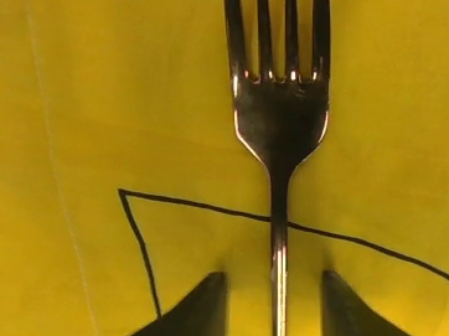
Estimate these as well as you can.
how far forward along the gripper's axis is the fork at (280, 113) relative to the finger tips About 1.3 cm.
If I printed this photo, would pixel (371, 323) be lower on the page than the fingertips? Yes.
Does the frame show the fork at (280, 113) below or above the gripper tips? Above.
